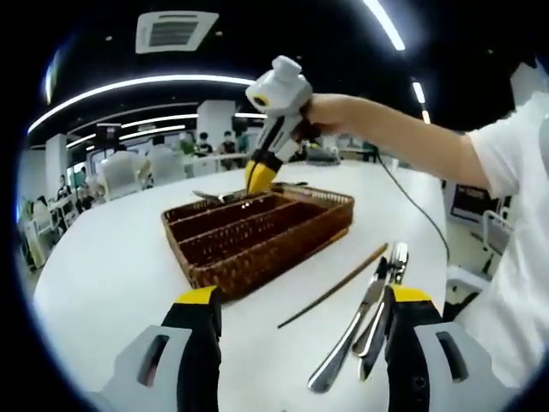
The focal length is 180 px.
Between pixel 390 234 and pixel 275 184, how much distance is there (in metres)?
0.345

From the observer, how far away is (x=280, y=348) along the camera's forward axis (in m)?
0.127

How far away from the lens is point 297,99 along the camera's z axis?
0.206 m

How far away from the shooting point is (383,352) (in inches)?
4.41

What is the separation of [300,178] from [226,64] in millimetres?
3182

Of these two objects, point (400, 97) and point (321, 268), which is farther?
point (400, 97)

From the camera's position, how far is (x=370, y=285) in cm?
20.1

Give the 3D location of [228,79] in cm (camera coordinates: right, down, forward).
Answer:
(-131.7, -264.4, 275.7)

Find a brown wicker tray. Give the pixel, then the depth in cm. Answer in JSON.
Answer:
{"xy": [274, 262], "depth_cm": 23.2}

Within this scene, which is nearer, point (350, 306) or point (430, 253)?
point (350, 306)

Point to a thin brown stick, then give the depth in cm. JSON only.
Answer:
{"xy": [334, 287], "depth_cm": 20.3}

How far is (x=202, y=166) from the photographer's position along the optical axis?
7.796 feet

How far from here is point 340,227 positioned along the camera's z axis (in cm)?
33.9

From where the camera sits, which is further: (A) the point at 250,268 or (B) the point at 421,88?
(B) the point at 421,88

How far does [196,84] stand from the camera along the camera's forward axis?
286.6 cm

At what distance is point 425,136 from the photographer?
21.6 centimetres

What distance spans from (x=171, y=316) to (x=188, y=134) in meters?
4.797

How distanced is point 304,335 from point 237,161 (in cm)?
340.4

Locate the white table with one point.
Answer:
(111, 266)

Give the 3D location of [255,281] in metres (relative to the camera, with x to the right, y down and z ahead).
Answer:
(-0.049, 0.087, 0.212)
